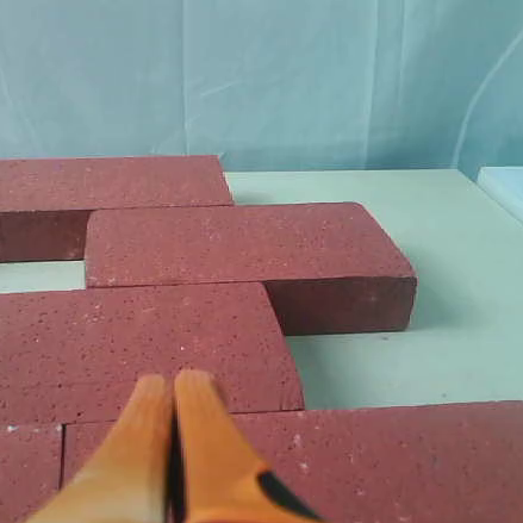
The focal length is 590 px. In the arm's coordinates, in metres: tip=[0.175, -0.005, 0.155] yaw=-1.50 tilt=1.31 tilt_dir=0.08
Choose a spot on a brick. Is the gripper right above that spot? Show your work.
Brick: pixel (87, 350)
Going straight down, the gripper lands: below the picture
Error right in the picture ≈ -0.052 m
Error up in the picture ≈ 0.167 m
Picture right, in the arm's axes = (cos(yaw), sin(yaw)) = (cos(-1.50), sin(-1.50)) = (0.071, -0.997)
Picture up, in the arm's axes = (-sin(yaw), cos(yaw)) = (0.997, 0.071)
Move = error right × picture right + error up × picture up = -0.052 × (0.071, -0.997) + 0.167 × (0.997, 0.071) = (0.163, 0.064) m
Target = tip + move = (0.175, -0.005) + (0.163, 0.064) = (0.338, 0.059) m
Distance to move = √(0.163² + 0.064²) = 0.175 m
Lined up (within 0.02 m)? 0.175 ≥ 0.02, so no
